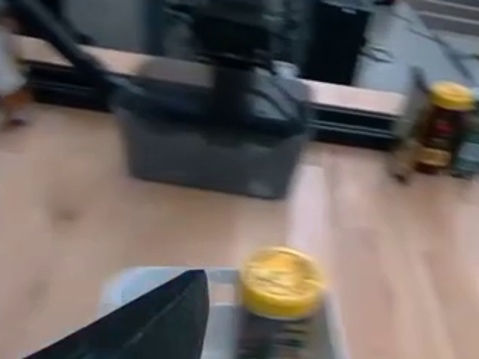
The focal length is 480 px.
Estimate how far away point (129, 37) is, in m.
1.872
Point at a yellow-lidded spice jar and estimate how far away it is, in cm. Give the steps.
Position in the image: (281, 274)
Edge pixels: (237, 325), (308, 331)
Size in pixels = sqrt((308 - 237)^2 + (331 - 325)^2) = 71 px
True size ≈ 4.3 cm
Distance from the camera = focal length * true size / size in pixels = 480 * 4.3 / 71 = 29.1 cm
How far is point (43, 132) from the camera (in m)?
0.537
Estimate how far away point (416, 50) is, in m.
3.619
